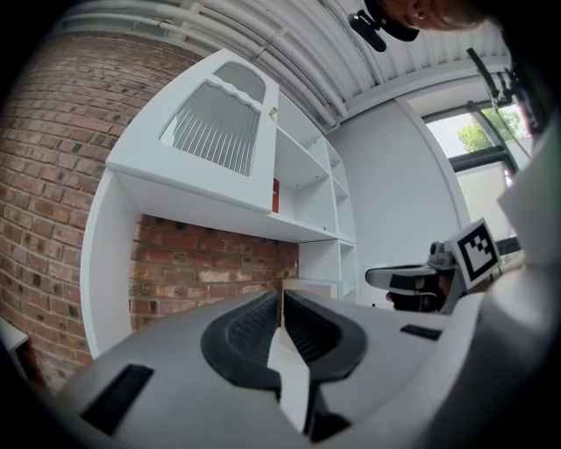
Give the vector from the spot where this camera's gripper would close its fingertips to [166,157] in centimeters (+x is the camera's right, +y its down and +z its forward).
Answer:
(-18.0, -15.5, 4.3)

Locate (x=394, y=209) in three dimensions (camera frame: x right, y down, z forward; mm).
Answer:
(902, -119, 858)

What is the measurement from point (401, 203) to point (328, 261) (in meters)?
0.832

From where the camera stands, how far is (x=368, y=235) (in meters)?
0.976

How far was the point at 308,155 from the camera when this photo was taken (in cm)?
51.8

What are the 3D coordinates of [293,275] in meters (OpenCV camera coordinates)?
(0.079, 0.312, 0.766)

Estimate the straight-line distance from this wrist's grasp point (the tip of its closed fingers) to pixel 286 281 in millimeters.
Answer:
524

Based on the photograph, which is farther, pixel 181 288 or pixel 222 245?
pixel 222 245

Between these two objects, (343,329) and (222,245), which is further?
(222,245)

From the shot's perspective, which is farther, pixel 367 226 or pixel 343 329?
pixel 367 226

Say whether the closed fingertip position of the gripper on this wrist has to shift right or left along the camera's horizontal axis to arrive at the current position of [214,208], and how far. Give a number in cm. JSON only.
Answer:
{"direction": "left", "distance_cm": 14.3}

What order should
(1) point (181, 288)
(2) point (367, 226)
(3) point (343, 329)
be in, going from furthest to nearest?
(2) point (367, 226)
(1) point (181, 288)
(3) point (343, 329)

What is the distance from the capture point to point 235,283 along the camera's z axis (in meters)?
0.517

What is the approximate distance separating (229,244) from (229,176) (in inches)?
14.65

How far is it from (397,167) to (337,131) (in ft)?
3.001

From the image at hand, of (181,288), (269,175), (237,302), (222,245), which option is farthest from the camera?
(222,245)

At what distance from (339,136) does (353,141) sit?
0.228 meters

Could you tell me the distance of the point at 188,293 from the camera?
0.385 metres

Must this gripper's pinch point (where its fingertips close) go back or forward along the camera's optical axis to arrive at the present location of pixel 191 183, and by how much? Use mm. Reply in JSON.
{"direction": "forward", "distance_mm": 66}

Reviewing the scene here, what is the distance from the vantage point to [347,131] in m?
1.286

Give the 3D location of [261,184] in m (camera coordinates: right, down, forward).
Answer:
(-0.039, -0.084, 0.274)

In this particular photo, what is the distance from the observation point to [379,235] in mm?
913

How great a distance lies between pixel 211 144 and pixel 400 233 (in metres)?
1.207

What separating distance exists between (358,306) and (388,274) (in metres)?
0.118

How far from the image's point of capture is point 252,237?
621mm

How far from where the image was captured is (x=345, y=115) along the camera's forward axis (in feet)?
3.453

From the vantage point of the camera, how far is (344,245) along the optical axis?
643mm
